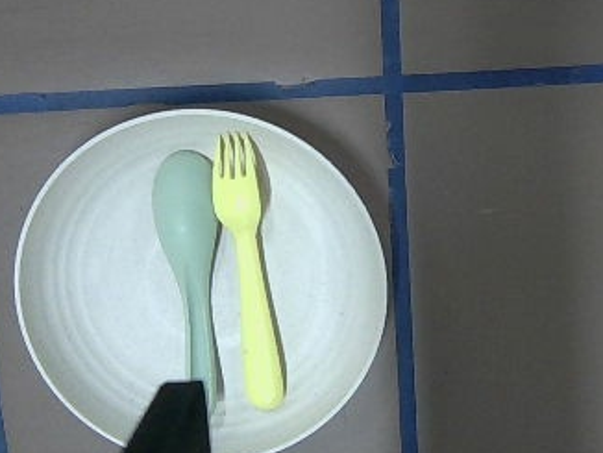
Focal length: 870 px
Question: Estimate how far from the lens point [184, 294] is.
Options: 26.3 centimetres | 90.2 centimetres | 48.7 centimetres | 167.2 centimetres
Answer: 48.7 centimetres

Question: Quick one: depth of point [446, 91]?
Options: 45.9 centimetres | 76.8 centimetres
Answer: 45.9 centimetres

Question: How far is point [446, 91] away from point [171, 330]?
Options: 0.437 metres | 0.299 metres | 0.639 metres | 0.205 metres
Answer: 0.205 metres

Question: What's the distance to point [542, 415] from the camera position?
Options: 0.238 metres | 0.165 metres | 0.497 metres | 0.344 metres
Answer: 0.497 metres

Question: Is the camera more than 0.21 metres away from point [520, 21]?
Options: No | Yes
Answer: Yes

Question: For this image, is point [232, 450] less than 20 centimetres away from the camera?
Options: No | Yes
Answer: No

